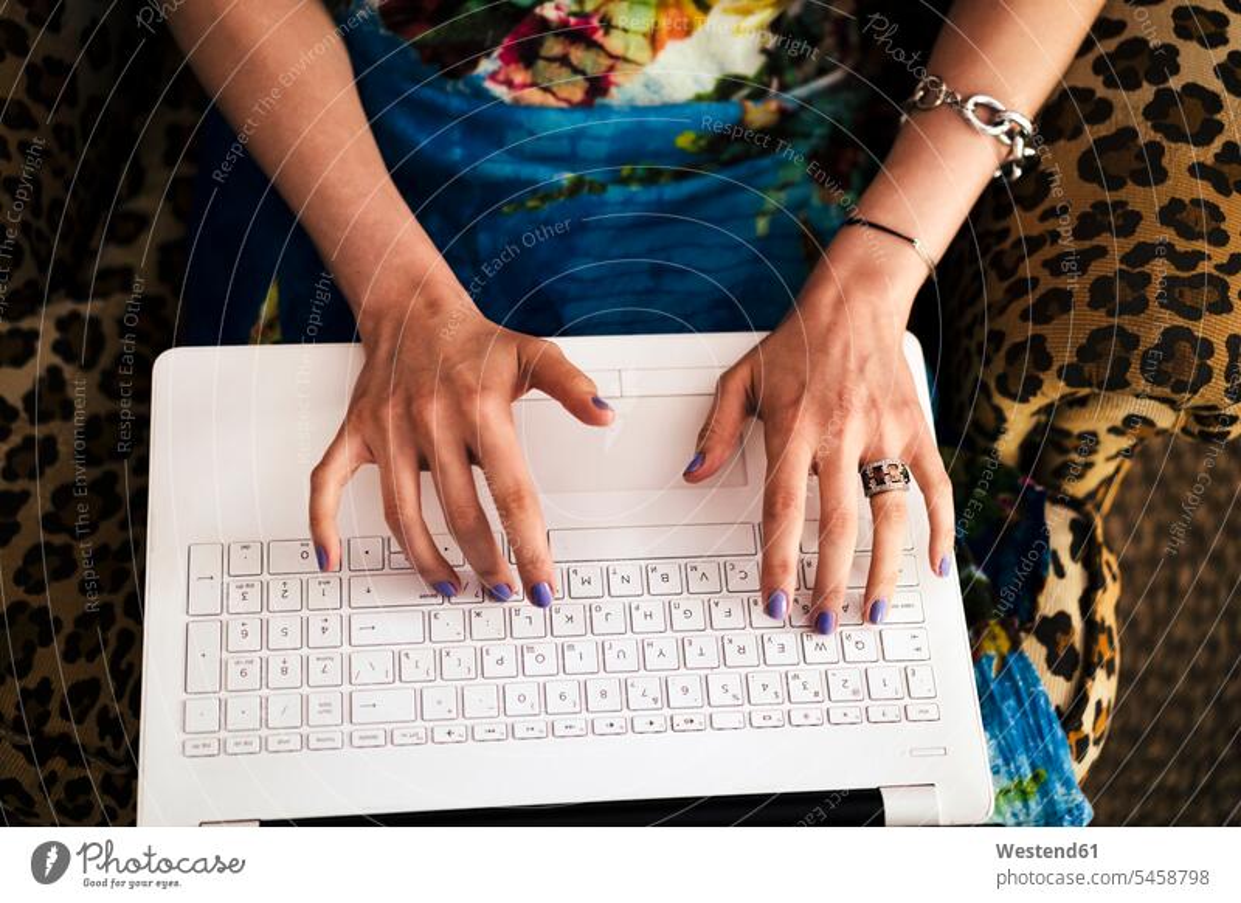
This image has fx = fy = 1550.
what depth is the spacebar key near column 652, row 542 at
In mm, please. Roughly is fine. Number only.
Answer:
724
What would you say the width of the laptop key near column 205, row 579 is? In mm, please. Roughly is fine. Number only.
Answer:
15
how far between the spacebar key near column 652, row 542 and the laptop key near column 205, row 579
In mm, please. Roughly is fine. Number only.
Answer:
207
